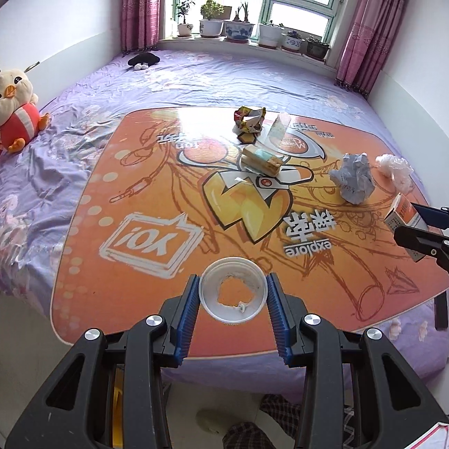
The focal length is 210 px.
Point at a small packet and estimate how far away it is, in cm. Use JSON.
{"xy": [263, 162], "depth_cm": 23.8}
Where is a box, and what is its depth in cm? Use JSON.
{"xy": [399, 212], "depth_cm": 13.5}
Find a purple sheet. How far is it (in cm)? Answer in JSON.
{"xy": [200, 79], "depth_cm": 98.1}
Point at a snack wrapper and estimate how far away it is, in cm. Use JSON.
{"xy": [250, 117], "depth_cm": 28.7}
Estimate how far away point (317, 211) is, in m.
0.23
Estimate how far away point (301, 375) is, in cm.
32.1
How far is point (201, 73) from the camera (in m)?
1.04
